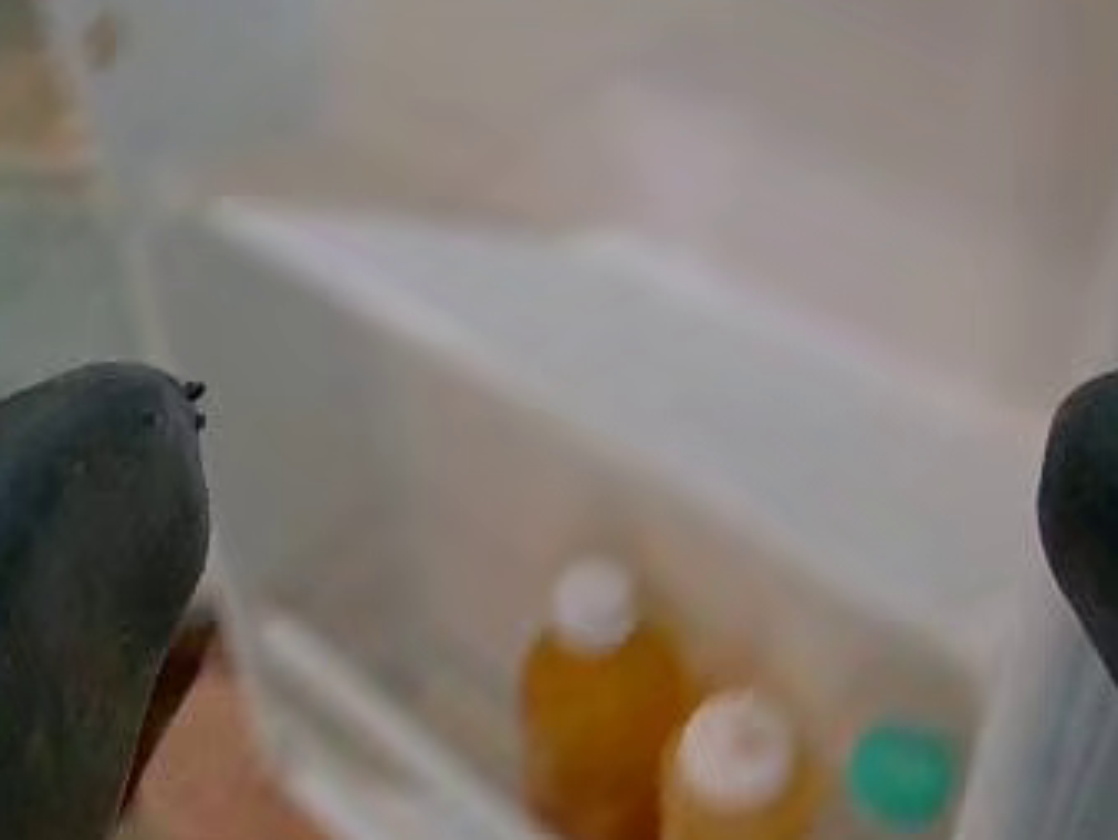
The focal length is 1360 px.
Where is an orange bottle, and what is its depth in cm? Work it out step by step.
Position in the image: (602, 688)
Edge pixels: (522, 714), (669, 739)
Span in pixels = √((669 − 522)² + (739 − 714)²) = 149 px
Real span ≈ 5.8 cm
Distance from the camera = focal length × real span ÷ span in pixels = 1360 × 5.8 ÷ 149 = 52.9 cm
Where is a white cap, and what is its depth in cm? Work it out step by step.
Position in the image: (734, 755)
Edge pixels: (738, 692), (738, 808)
Span in pixels = 808 − 692 = 116 px
Real span ≈ 3.9 cm
Distance from the camera = focal length × real span ÷ span in pixels = 1360 × 3.9 ÷ 116 = 45.7 cm
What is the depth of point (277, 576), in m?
0.581
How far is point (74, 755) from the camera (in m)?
0.077
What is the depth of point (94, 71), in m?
0.444
